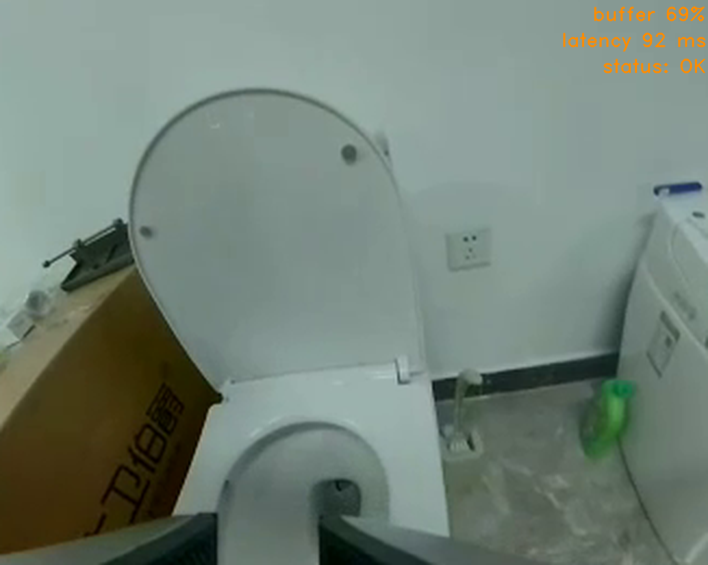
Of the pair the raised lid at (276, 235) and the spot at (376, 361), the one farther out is the spot at (376, 361).
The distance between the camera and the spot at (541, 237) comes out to 0.649 metres.
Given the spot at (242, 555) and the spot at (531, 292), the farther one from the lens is the spot at (531, 292).
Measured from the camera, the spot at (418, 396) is 0.429 metres away.
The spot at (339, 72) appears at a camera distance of 0.499 metres.
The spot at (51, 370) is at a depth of 0.299 metres.
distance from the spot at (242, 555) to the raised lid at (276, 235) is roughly 0.459 metres
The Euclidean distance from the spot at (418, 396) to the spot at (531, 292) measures 0.431 metres.
